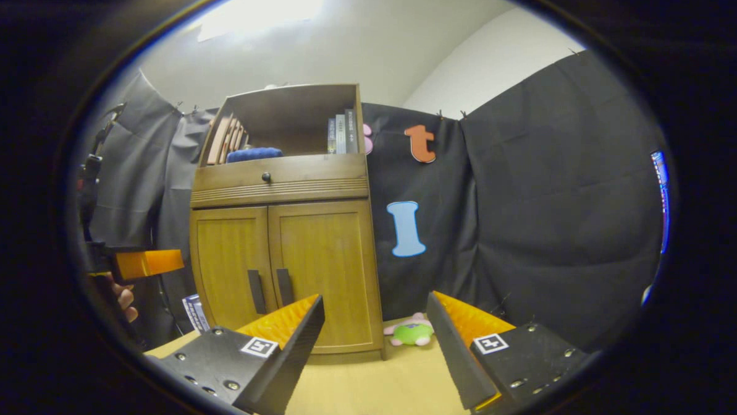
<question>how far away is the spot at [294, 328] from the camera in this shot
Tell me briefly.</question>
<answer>It's about 9.2 cm away.</answer>
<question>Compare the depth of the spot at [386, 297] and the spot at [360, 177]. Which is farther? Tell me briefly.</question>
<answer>My answer is the spot at [386, 297].</answer>
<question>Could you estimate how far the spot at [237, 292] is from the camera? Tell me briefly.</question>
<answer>That's 42.0 cm.</answer>
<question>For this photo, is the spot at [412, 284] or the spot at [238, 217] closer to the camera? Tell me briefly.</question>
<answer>The spot at [238, 217] is closest.</answer>
